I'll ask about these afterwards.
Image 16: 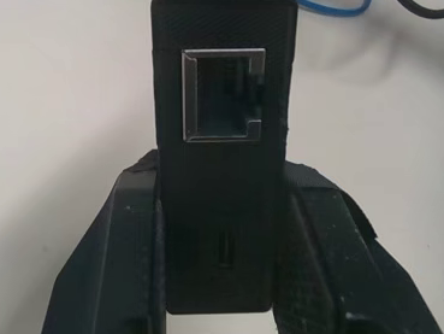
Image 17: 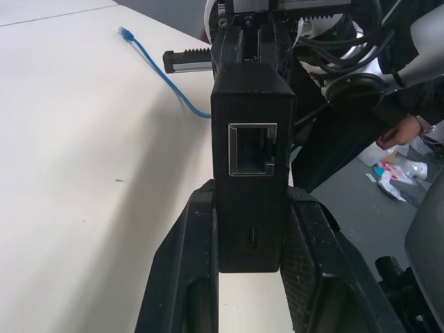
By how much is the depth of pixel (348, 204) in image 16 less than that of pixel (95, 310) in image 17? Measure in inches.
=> 2.5 in
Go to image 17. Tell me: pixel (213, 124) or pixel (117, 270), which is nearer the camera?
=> Pixel (213, 124)
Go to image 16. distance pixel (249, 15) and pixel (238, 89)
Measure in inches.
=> ~0.4 in
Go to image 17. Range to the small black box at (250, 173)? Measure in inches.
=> ~3.0 in
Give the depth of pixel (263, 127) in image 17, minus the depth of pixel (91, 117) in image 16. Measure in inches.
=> -4.8 in
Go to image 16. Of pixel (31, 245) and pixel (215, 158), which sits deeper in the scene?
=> Pixel (31, 245)
